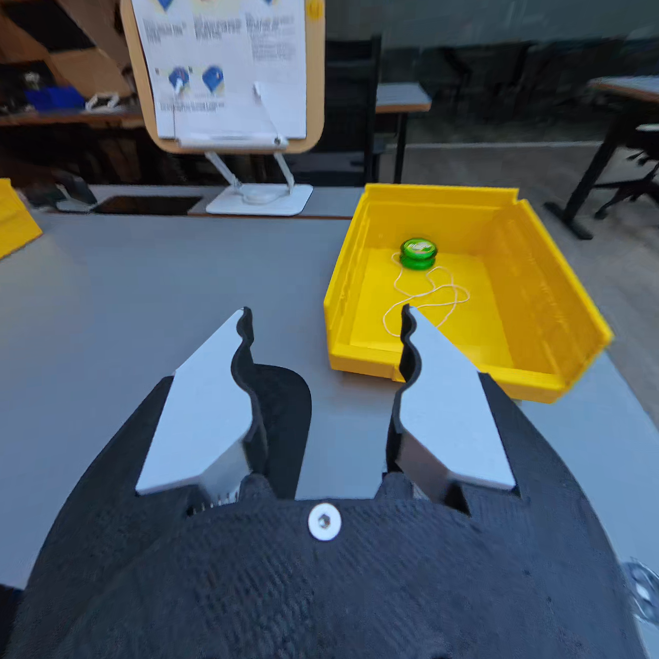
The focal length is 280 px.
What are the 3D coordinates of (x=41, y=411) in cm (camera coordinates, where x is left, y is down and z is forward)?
(30.4, 8.6, 29.2)

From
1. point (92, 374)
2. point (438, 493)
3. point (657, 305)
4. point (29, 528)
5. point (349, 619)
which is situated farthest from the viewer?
point (657, 305)

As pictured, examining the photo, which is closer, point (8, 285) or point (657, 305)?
point (8, 285)

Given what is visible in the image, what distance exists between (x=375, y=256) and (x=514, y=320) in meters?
0.226

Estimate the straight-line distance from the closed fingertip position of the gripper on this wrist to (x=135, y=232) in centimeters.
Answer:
60.5

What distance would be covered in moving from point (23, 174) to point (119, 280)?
420.5cm

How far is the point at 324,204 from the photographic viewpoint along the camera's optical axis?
625mm

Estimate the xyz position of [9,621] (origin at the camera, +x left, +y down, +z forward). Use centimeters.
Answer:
(21.1, 19.2, 18.2)

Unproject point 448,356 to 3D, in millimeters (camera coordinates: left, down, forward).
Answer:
(-41, 9, 96)

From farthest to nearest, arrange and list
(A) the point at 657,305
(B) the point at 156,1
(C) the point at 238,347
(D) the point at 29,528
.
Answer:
(A) the point at 657,305 > (B) the point at 156,1 > (D) the point at 29,528 > (C) the point at 238,347

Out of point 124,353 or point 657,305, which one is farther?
point 657,305

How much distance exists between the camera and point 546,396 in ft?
0.782

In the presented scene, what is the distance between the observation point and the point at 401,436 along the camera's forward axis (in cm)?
7.0

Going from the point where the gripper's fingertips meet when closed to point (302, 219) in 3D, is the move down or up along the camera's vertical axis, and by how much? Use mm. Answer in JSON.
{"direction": "up", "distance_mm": 216}

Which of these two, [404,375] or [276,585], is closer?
[276,585]

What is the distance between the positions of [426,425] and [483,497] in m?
0.019

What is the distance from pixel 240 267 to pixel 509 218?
0.409 m

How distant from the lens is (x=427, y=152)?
3.391 m

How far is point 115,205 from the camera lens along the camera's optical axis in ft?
2.210

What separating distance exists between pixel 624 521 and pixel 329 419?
0.771 ft

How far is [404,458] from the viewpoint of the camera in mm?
72

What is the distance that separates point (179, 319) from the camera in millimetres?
381

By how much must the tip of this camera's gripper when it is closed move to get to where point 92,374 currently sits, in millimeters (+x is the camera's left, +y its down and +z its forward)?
(274, 66, 169)

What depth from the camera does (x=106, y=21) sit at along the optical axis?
1567 mm

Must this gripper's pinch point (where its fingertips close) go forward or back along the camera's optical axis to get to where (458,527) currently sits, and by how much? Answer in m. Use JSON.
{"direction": "back", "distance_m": 0.104}

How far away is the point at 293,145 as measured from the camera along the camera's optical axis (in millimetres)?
493

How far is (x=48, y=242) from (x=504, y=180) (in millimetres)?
3310
